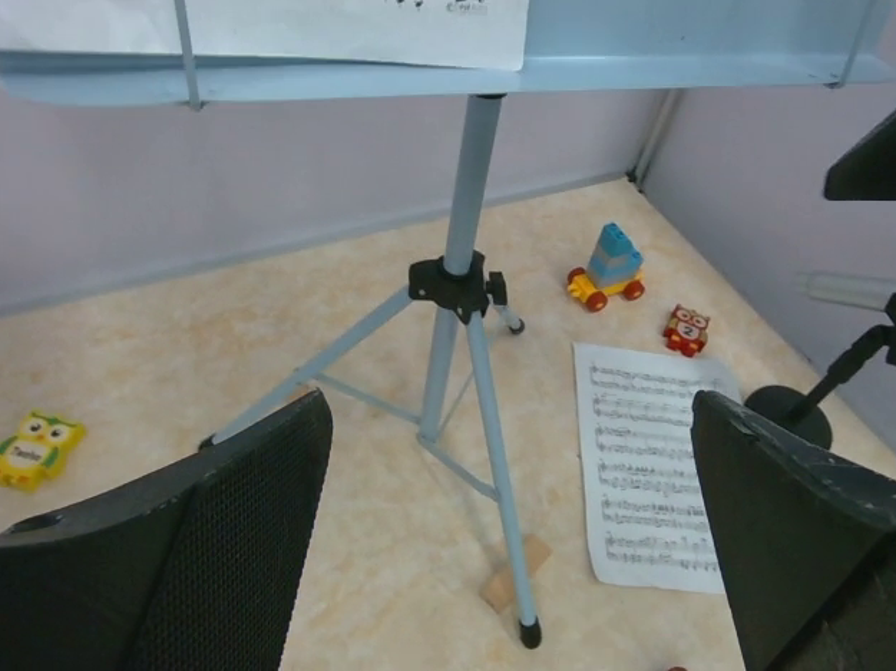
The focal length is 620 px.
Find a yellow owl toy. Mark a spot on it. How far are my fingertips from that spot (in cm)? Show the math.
Where the fingertips would meet: pixel (512, 407), depth ≈ 14.9 cm
Yellow owl toy: pixel (35, 449), depth ≈ 54.7 cm
Forward = object depth - fingertip depth = 54.7 - 14.9 = 39.8 cm
Right of the fingertips ≈ -42.6 cm
Down from the fingertips ≈ 9.0 cm
Total distance = √(forward² + right² + down²) = √(39.8² + (-42.6)² + 9.0²) = 59.0 cm
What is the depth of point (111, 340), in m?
0.653
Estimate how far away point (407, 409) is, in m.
0.673
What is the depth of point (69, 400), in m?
0.602
